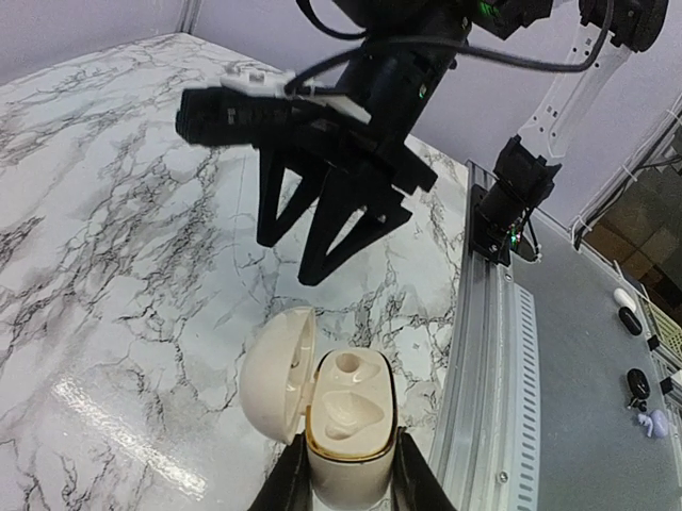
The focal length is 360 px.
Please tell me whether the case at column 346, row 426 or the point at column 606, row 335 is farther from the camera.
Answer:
point at column 606, row 335
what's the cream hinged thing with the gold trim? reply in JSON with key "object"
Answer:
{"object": "earbud charging case"}
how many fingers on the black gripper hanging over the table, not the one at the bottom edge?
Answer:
It has two fingers.
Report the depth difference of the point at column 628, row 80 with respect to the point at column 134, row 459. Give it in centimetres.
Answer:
31.1
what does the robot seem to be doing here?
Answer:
It seems to be handling an open earbud case with two robot grippers.
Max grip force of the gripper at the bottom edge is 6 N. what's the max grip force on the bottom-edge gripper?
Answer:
6 N
